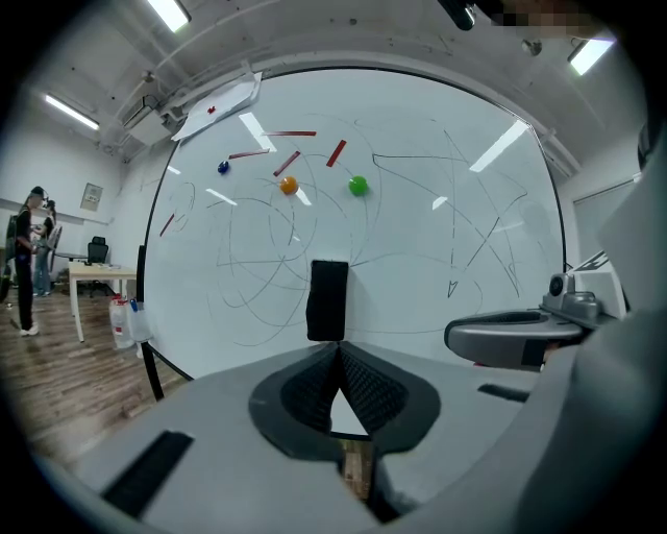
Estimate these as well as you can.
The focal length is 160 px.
viewer distance to the spot at pixel x=267, y=189: 0.25 meters
viewer distance to the spot at pixel x=274, y=315: 0.24 meters
viewer distance to the spot at pixel x=330, y=120: 0.25 meters
viewer distance to the spot at pixel x=288, y=320: 0.24 meters
viewer distance to the spot at pixel x=258, y=170: 0.26 meters
viewer distance to the spot at pixel x=297, y=196: 0.25 meters
the spot at pixel x=470, y=312 depth (from camera): 0.21 meters
